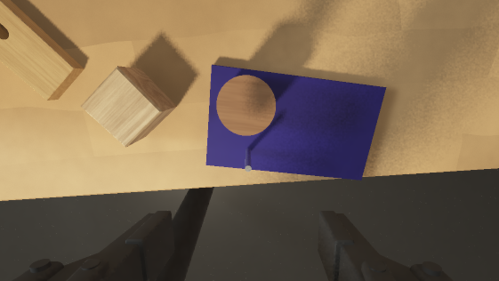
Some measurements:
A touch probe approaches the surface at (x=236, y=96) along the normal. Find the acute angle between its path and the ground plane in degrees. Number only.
90
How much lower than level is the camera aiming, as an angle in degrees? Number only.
77
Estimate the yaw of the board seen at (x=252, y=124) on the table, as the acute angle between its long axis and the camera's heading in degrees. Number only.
82
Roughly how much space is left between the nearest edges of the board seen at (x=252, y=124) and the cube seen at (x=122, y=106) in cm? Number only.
3
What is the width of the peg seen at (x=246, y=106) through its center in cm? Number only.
4
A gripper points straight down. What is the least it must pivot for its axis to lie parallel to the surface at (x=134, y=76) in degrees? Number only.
0
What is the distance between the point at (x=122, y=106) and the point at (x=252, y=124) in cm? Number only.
10
